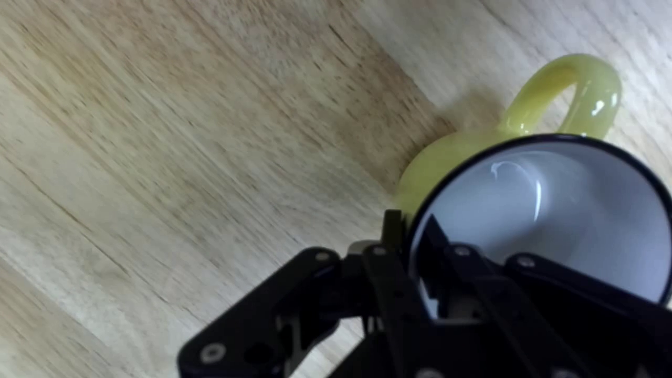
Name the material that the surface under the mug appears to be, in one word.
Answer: Wood
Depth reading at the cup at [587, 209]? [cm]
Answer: 18
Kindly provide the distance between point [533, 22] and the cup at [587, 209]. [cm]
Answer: 10
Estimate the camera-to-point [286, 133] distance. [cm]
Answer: 22
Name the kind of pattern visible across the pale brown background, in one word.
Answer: Woodgrain
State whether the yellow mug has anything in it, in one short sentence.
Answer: The yellow mug looks empty.
